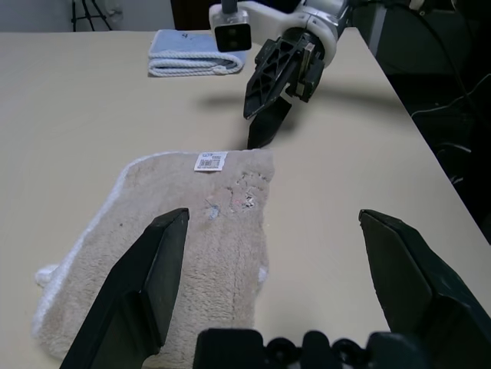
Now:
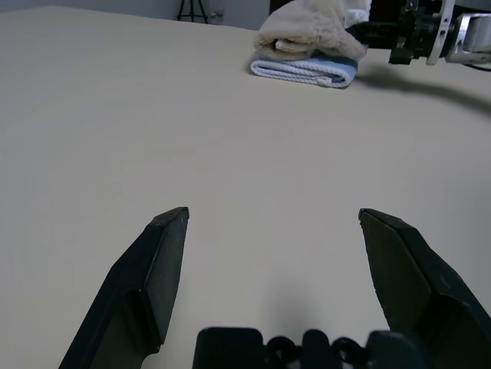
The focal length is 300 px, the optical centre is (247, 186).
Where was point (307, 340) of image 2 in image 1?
on the gripper
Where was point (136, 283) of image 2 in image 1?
on the gripper
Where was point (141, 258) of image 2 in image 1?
on the gripper
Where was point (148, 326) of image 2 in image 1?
on the gripper
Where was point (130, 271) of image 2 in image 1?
on the gripper
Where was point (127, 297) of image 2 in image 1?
on the gripper
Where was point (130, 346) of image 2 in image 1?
on the gripper
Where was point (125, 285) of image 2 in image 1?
on the gripper
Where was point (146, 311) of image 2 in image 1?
on the gripper
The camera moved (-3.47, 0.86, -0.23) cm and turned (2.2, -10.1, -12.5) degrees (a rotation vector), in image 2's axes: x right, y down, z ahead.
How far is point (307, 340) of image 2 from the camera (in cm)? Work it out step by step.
Same point in image 1: it moves with the camera, so can't triangulate
Depth ≈ 6.1 cm
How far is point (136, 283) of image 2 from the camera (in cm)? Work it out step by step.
Same point in image 1: it moves with the camera, so can't triangulate
Depth ≈ 7.6 cm
